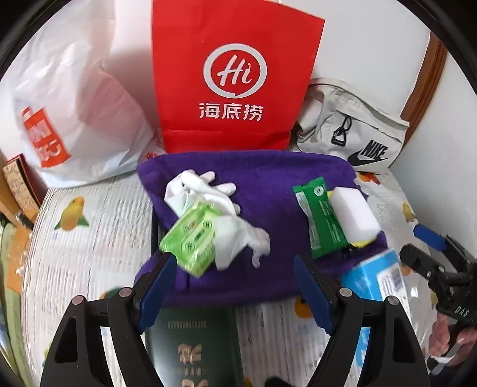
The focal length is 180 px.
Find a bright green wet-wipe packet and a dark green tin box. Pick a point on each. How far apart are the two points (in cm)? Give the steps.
Bright green wet-wipe packet: at (192, 235), depth ~ 18.0 cm
Dark green tin box: at (194, 348), depth ~ 10.8 cm
Gap in the image plane ~ 8.3 cm
Depth gap = 18.0 - 10.8 = 7.2 cm
Total distance = sqrt(gap in the image plane**2 + depth gap**2) = sqrt(8.3**2 + 7.2**2) = 11.0 cm
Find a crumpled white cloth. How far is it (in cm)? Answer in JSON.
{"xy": [243, 238], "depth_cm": 20.1}
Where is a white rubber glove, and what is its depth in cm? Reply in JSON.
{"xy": [202, 185], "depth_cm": 21.5}
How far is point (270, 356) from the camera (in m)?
0.155
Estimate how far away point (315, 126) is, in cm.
30.9
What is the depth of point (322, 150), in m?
0.321
